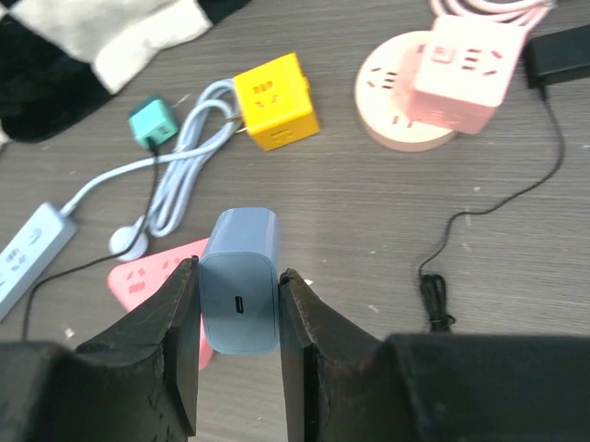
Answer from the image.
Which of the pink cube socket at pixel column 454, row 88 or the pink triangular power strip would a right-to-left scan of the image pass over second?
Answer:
the pink triangular power strip
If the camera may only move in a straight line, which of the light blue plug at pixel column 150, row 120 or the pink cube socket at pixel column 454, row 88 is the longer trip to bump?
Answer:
the light blue plug
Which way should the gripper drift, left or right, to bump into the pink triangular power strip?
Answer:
left
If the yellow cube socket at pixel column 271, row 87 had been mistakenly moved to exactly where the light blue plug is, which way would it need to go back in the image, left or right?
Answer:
right
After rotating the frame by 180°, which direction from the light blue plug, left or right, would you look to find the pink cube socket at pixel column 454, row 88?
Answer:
left
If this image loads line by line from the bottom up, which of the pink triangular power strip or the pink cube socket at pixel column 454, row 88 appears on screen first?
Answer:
the pink triangular power strip
